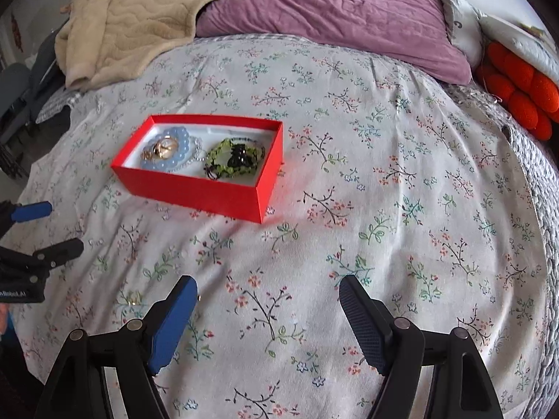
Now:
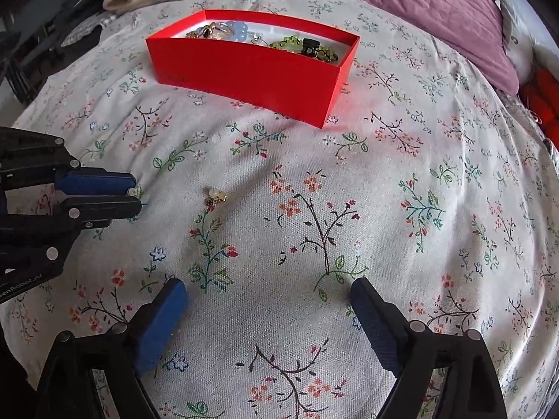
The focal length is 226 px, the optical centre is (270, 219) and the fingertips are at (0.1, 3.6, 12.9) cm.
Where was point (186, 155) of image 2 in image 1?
[168, 269]
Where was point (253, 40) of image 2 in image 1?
[194, 151]
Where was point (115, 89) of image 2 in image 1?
[99, 204]
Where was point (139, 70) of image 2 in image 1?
[113, 183]
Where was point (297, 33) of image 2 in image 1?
[229, 132]
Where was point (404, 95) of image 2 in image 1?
[338, 155]
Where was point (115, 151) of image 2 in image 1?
[115, 265]
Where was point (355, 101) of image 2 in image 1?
[290, 183]
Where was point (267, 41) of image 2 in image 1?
[205, 148]
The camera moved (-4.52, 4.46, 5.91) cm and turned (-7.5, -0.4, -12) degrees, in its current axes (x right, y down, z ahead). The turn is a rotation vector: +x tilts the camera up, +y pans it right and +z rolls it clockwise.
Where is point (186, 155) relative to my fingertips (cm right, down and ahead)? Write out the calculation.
Match in image 1: (168, 269)
Lens distortion: too large to triangulate
Depth by eye: about 14.5 cm
Right of the camera: about -5.8 cm
Down from the camera: about -4.5 cm
Offset = (right, down, depth) - fingertips = (-5.8, -4.5, 14.5) - (0.1, 3.6, 12.9) = (-5.9, -8.1, 1.6) cm
Is that point where the fingertips would close? no
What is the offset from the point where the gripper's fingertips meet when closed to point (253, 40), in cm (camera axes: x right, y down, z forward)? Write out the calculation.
Match in image 1: (194, 151)
Lens distortion: too large to triangulate
Depth by eye: about 15.7 cm
Right of the camera: about -1.5 cm
Down from the camera: about -16.3 cm
Offset = (right, down, depth) - fingertips = (-1.5, -16.3, 15.7) - (0.1, 3.6, 12.9) = (-1.6, -19.9, 2.8) cm
Is that point where the fingertips would close? no
